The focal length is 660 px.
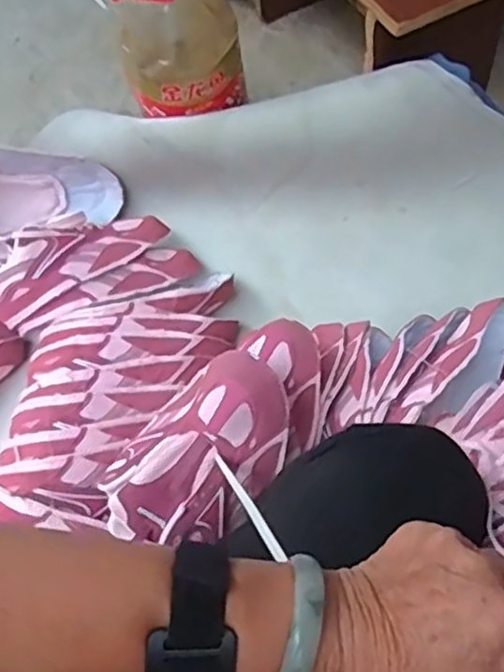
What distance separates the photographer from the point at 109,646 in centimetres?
25.8

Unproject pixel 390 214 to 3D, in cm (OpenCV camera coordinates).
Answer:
(20.5, -17.8, 96.2)

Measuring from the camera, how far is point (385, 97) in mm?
890

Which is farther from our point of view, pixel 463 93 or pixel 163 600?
pixel 463 93

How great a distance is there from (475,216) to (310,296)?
0.269 metres

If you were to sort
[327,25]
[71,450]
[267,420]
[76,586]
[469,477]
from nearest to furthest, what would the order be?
[76,586] → [469,477] → [267,420] → [71,450] → [327,25]

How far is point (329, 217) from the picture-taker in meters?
0.970

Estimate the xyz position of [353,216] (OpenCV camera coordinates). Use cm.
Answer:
(15.1, -17.4, 96.9)

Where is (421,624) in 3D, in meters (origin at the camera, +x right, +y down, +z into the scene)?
(0.072, 0.123, 0.271)

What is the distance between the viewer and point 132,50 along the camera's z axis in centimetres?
87.4

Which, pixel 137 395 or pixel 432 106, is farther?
pixel 432 106

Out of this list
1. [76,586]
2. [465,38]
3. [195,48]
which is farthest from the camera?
[465,38]

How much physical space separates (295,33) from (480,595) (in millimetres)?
1133

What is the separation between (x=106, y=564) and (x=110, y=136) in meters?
0.778

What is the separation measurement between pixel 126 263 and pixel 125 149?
172 mm

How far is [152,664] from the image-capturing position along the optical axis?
0.260 metres

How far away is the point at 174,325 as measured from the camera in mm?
856

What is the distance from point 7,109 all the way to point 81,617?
1.126 metres

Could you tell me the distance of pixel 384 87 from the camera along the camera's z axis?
88.6 cm

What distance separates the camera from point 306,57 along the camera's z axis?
1.191m

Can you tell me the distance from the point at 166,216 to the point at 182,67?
8.13 inches

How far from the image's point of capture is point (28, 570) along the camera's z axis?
0.870ft

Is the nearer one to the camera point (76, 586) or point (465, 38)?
point (76, 586)
